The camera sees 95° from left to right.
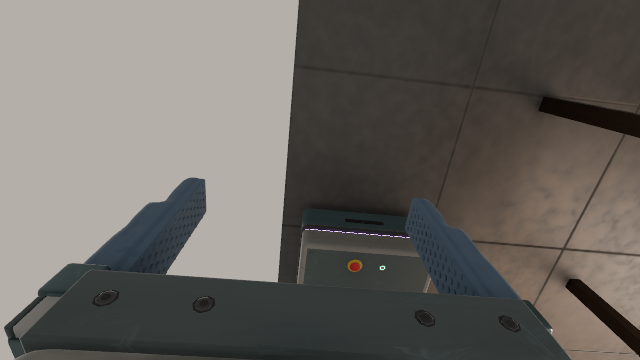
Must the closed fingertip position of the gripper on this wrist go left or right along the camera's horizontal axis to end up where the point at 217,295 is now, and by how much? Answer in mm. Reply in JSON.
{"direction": "left", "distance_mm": 18}

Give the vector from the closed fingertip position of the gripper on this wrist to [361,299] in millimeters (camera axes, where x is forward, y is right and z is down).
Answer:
(-91, 16, 16)

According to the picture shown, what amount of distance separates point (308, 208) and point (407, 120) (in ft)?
1.565

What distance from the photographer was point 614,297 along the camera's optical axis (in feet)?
4.558

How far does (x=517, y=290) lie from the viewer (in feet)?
4.455

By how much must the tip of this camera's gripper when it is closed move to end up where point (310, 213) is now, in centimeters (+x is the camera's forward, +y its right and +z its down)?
(92.5, -2.9, 10.9)

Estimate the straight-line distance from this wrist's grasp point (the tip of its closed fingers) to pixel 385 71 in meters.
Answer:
0.910

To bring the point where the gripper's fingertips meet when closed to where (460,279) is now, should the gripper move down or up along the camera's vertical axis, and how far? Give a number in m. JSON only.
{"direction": "down", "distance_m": 0.023}

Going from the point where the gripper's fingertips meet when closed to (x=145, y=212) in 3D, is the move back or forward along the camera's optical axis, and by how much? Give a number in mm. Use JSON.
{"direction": "back", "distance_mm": 45}

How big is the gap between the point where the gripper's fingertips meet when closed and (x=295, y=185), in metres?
0.963

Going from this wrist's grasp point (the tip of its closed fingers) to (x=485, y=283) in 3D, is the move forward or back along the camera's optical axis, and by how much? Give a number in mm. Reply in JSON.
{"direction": "back", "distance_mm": 61}

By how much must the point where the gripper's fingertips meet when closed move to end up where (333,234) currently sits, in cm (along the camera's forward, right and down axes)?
(81.7, 5.0, 16.6)

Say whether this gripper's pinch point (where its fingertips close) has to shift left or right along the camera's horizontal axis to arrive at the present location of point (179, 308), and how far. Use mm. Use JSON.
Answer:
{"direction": "left", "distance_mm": 25}

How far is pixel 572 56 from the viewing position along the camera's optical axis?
3.157 ft

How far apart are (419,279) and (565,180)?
712 millimetres

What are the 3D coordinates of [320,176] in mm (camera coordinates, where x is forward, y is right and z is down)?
(1110, 2, -13)

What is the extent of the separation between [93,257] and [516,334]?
119mm

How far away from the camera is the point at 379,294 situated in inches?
2.94

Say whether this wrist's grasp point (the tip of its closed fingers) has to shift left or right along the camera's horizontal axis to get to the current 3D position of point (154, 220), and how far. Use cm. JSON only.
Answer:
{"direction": "left", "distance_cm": 5.8}

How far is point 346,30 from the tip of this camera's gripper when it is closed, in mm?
895
